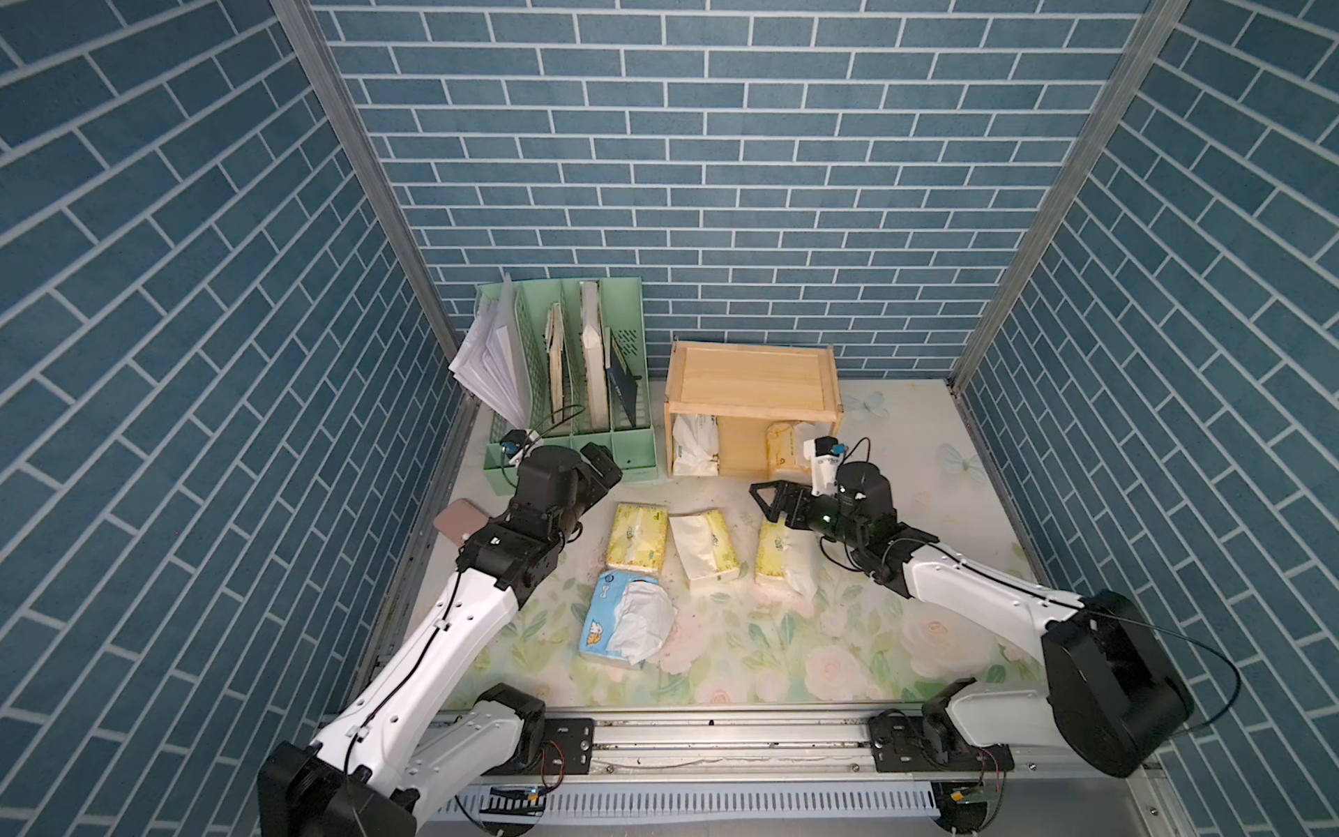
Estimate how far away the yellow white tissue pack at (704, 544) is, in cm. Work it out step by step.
Edge pixels: (678, 551), (729, 536)
Real size ≈ 9.7 cm
Size in pixels = √((729 - 678)² + (551 - 536)²) = 53 px
Focal length ≈ 510 px
Depth = focal length · real size / size in pixels = 510 · 9.7 / 53 = 93.3 cm
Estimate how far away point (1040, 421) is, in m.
0.993
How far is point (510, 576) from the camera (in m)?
0.510
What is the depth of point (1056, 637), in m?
0.445
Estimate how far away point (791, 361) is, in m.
0.980
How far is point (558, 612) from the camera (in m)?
0.883
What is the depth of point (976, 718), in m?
0.610
